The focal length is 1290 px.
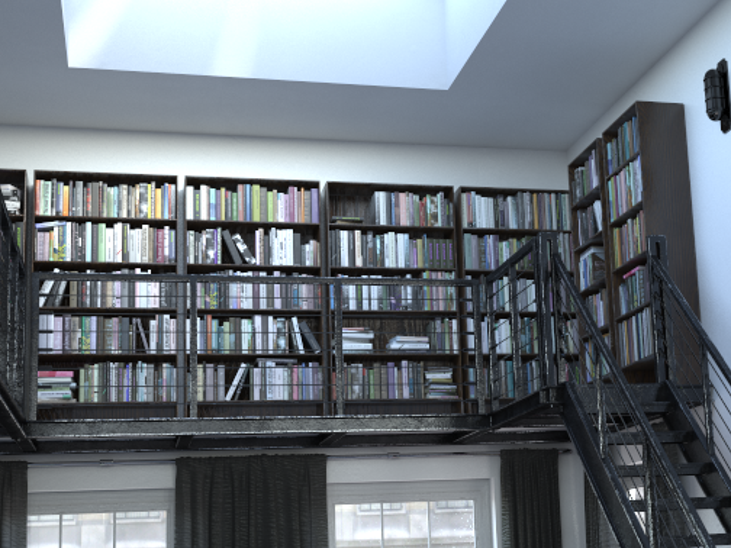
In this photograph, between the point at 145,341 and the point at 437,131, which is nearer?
the point at 145,341

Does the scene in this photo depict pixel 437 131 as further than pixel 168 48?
Yes

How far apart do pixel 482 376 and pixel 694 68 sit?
86.5 inches

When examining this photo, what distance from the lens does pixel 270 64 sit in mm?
7823

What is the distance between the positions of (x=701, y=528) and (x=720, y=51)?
291 cm

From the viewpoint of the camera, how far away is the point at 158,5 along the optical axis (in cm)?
778

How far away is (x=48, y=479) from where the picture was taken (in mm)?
8072

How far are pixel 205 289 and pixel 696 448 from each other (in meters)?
3.39

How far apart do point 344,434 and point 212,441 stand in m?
0.98

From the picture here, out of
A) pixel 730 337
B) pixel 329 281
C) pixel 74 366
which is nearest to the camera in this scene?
pixel 730 337

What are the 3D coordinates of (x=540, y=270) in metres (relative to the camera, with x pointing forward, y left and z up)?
(6.76, -0.92, 0.02)

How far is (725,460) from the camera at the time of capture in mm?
6566

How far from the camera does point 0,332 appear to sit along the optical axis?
6.22 m

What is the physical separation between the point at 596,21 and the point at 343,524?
364cm

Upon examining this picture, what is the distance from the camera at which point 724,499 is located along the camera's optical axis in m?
5.88

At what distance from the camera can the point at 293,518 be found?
814 cm

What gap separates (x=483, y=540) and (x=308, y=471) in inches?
51.6

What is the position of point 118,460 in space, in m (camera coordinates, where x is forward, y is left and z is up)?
(8.09, 1.51, -1.15)

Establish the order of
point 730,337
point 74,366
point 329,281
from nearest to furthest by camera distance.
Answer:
1. point 730,337
2. point 329,281
3. point 74,366

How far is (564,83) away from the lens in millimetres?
7904

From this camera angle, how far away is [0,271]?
20.6ft

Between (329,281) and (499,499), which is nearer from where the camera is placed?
(329,281)

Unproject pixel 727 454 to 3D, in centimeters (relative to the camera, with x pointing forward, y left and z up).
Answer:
(655, -189, -95)
